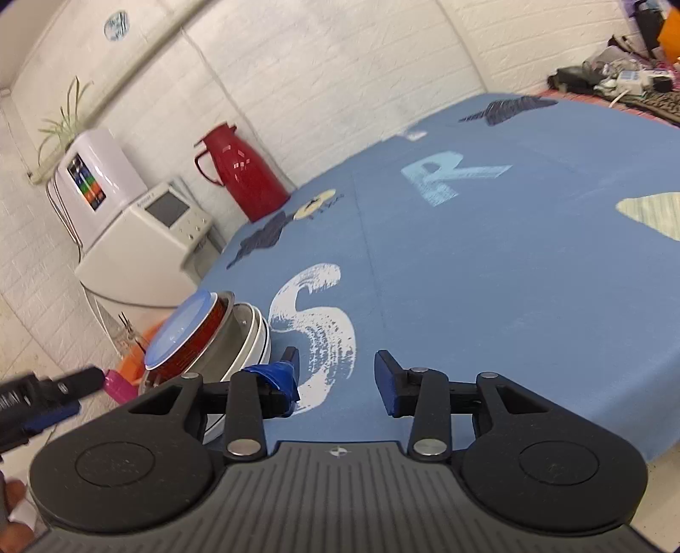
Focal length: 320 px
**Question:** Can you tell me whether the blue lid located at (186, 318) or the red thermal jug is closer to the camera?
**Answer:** the blue lid

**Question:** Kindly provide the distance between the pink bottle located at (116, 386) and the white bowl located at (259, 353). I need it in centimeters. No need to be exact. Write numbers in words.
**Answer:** sixty centimetres

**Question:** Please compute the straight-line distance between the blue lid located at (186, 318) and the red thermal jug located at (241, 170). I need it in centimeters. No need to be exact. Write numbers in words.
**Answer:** sixty-three centimetres

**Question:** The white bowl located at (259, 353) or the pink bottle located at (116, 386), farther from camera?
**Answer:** the pink bottle

